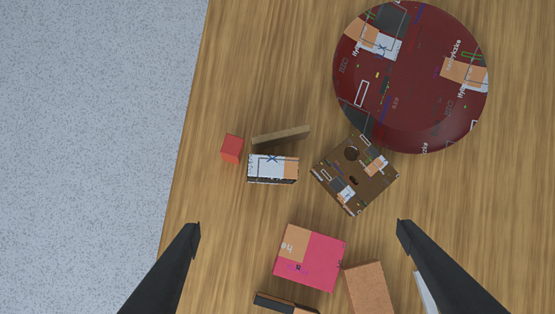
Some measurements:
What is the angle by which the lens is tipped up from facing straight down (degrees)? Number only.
10

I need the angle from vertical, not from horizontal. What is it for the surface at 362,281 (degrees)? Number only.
90

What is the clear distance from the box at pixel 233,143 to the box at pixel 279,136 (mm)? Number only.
6

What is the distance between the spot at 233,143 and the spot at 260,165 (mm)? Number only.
36

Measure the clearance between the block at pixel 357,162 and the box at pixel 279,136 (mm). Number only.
28

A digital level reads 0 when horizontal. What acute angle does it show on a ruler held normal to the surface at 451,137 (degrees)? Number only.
66

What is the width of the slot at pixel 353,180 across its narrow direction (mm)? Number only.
5

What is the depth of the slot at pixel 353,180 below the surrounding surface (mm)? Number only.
7

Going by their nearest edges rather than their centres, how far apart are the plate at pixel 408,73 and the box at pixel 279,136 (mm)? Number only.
46

